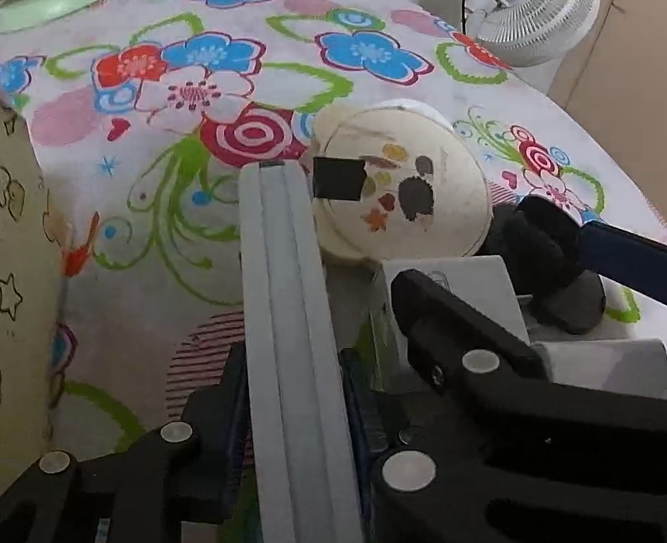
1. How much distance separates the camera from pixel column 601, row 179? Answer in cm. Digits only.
21.6
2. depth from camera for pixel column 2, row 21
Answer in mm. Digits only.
256
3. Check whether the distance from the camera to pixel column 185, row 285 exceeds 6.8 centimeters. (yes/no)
yes
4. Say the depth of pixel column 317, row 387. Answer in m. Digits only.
0.081
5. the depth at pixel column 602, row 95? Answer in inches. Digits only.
35.0
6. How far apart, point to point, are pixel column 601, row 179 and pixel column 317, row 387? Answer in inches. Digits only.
9.4
